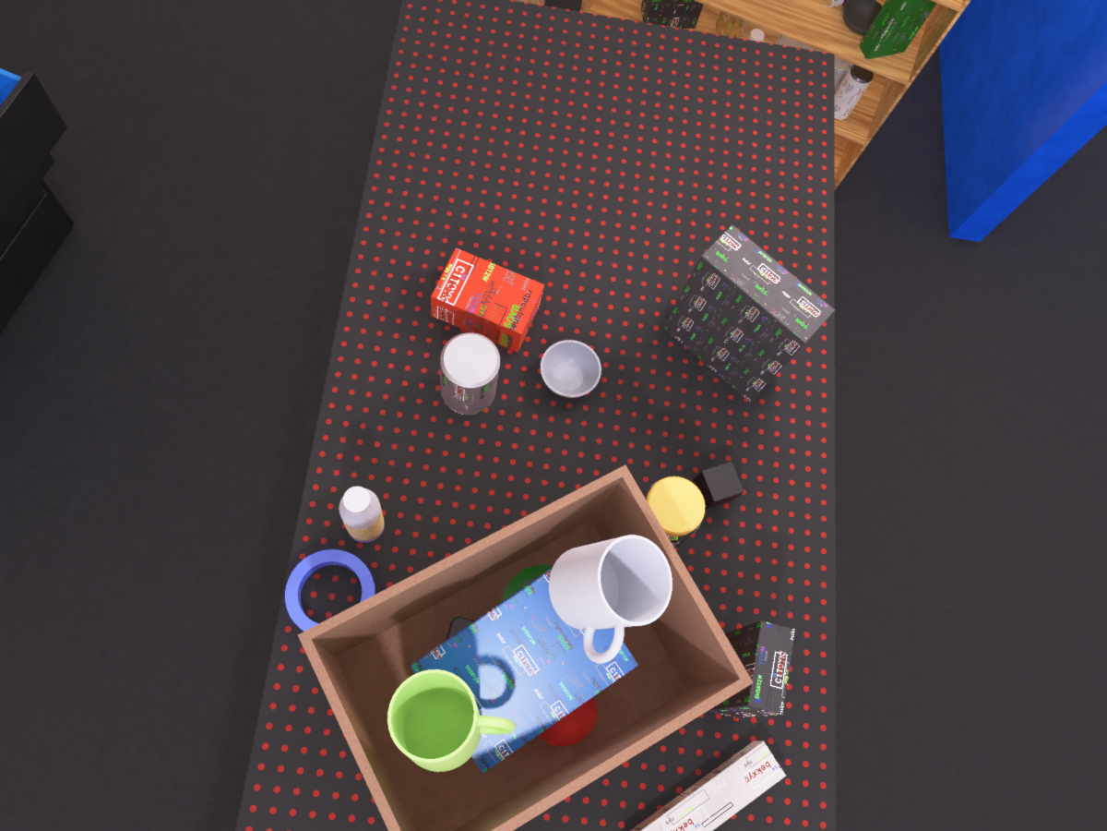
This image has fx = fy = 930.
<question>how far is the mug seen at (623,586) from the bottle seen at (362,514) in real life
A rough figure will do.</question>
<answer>309 mm</answer>
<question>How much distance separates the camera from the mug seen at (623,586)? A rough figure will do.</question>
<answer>1017 mm</answer>
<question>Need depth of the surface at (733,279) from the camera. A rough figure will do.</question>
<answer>1112 mm</answer>
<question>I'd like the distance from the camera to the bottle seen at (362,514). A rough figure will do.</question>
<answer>1064 mm</answer>
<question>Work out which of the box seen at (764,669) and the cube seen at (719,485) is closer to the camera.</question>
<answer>the box</answer>
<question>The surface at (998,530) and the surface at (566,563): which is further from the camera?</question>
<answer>the surface at (998,530)</answer>
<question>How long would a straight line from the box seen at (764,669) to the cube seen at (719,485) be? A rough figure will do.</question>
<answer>272 mm</answer>
